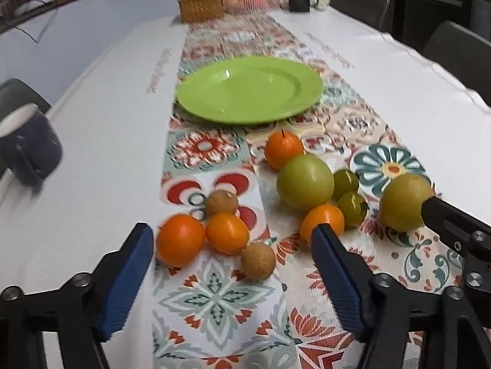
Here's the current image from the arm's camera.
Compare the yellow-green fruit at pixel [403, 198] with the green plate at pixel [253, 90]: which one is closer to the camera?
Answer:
yellow-green fruit
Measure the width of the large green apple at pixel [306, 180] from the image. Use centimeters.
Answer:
4.7
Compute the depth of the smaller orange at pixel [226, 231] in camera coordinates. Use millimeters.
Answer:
196
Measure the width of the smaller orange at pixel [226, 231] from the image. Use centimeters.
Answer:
3.3
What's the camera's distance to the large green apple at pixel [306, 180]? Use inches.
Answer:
8.0
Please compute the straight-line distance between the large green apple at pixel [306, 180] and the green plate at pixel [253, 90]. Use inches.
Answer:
9.3
